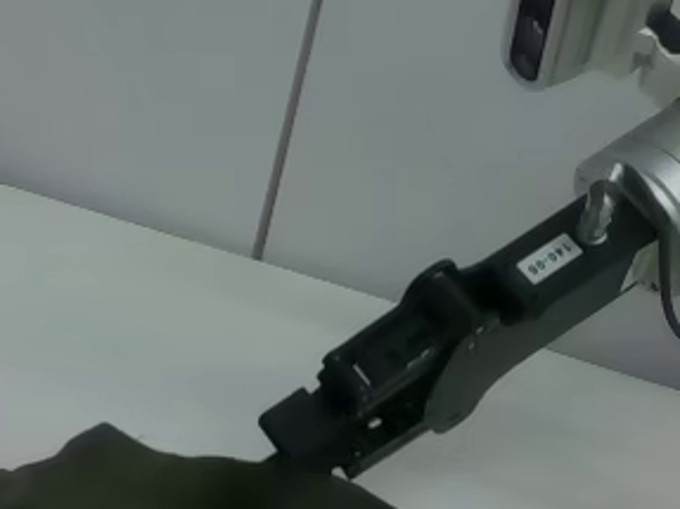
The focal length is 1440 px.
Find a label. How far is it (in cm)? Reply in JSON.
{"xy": [562, 252], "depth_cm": 51.6}
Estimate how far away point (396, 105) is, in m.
0.781
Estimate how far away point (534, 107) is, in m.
0.760
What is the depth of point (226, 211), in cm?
82.3
